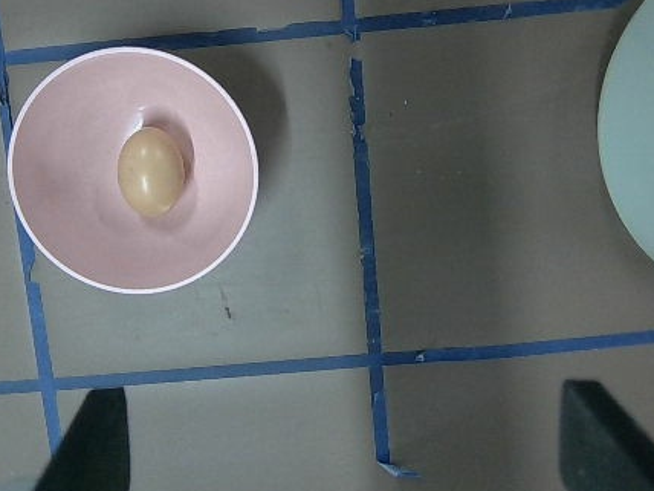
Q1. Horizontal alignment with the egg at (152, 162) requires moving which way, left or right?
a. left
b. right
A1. a

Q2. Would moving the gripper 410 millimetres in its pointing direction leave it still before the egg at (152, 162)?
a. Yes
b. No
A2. b

